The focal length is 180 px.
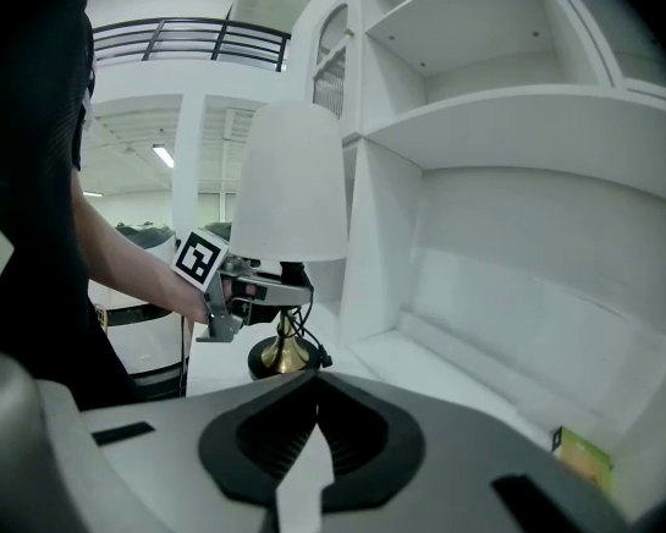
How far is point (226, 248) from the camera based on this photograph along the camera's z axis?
0.209 metres

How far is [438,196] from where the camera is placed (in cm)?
45.7

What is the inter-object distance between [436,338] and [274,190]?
0.515 meters

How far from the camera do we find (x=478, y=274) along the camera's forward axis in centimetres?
38.3

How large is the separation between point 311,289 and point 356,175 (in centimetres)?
26.9

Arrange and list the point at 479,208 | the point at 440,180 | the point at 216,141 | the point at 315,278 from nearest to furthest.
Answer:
1. the point at 479,208
2. the point at 440,180
3. the point at 315,278
4. the point at 216,141

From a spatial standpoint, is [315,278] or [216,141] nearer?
[315,278]

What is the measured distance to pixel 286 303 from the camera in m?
0.233

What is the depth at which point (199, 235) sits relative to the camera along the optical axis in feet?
0.670

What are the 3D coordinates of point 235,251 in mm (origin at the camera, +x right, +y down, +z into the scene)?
(-107, -18, 189)

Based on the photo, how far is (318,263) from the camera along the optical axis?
0.673m

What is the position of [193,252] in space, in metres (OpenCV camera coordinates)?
(-0.177, -0.021, 0.201)

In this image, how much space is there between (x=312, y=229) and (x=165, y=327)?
46.64 inches

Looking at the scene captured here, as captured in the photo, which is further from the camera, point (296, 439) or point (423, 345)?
point (423, 345)

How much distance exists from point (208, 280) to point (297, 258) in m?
0.125

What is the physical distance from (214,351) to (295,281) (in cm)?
31.9

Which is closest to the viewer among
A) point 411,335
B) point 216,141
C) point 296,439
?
point 296,439

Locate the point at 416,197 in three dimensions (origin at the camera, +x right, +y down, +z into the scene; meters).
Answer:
(0.226, -0.191, 0.470)

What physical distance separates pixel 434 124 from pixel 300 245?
306 mm

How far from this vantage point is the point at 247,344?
0.419 metres

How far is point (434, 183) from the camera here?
0.462 m

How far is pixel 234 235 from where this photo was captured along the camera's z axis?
0.631 ft

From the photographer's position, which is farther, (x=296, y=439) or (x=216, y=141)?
(x=216, y=141)
